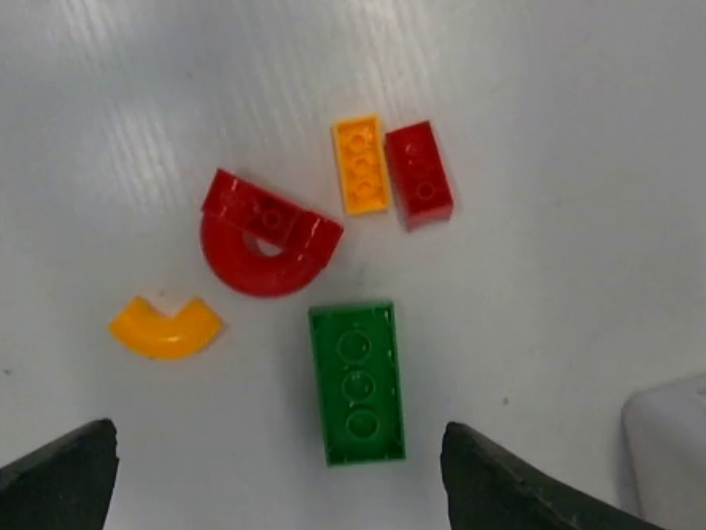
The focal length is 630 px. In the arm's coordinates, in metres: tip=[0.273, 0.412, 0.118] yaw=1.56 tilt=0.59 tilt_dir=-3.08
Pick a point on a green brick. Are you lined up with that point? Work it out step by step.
Green brick: pixel (352, 336)
Going straight down, the gripper lands at: (299, 329)
Error right in the picture ~ 0.020 m
Error up in the picture ~ -0.001 m
Picture right, in the arm's axes = (cos(yaw), sin(yaw)) = (cos(1.56), sin(1.56)) = (0.011, 1.000)
Picture up, in the arm's axes = (-sin(yaw), cos(yaw)) = (-1.000, 0.011)
Move = error right * picture right + error up * picture up = 0.020 * (0.011, 1.000) + (-0.001) * (-1.000, 0.011) = (0.001, 0.020) m
Goal = tip + move = (0.273, 0.412) + (0.001, 0.020) = (0.274, 0.432) m
Length of the move = sqrt(0.001**2 + 0.020**2) = 0.02002 m
Lined up (within 0.02 m)? 0.02002 >= 0.02, so no
